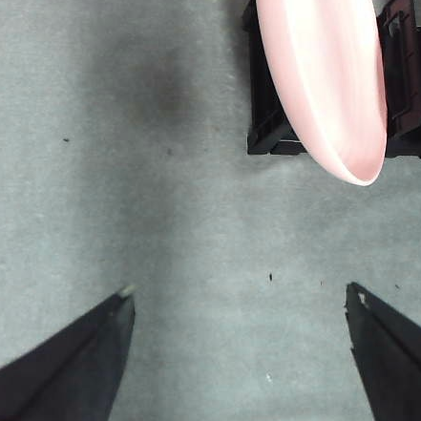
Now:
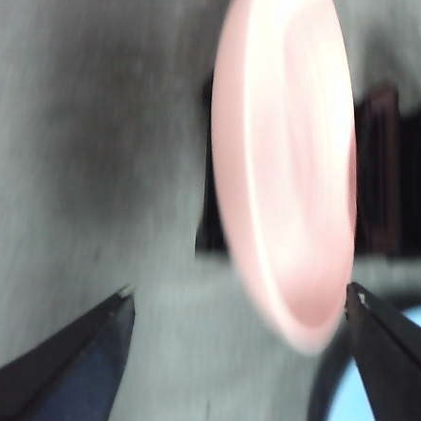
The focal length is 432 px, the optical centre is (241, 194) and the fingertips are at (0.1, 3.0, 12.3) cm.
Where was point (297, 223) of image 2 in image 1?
[337, 111]
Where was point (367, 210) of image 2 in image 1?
[396, 108]
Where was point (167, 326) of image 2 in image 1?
[231, 207]
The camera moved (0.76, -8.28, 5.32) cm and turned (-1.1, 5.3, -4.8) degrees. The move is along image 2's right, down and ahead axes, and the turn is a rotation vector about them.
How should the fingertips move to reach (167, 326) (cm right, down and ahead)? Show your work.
Same point in image 1: (231, 207)
Lens distortion: small
Without the rotation = (231, 207) rotated by (1.1, -5.3, 4.8) degrees = (190, 196)
Parallax in y = 196 − 326 = -130 px
Pixels from centre = 196 − 194 = 2 px
Depth = (focal length × move down − pixels from centre × move ahead) ÷ parallax = (432 × (-8.28) − 2 × 5.32) ÷ (-130) = (-3576.96 − 10.64) ÷ (-130) = -3587.6 ÷ (-130) = 27.6 cm
Right of the camera = (x − centre x) × depth ÷ focal length = (167 − 241) × 27.6 ÷ 432 = -4.7 cm
Down from the camera = (y − centre y) × depth ÷ focal length = (326 − 194) × 27.6 ÷ 432 = 8.4 cm
From the fingertips = (right, down, depth) − fingertips = (-4.7, 8.4, 27.6) − (0.1, 3.0, 12.3) = (-4.8, 5.4, 15.3) cm
Is that point where the fingertips would close? no
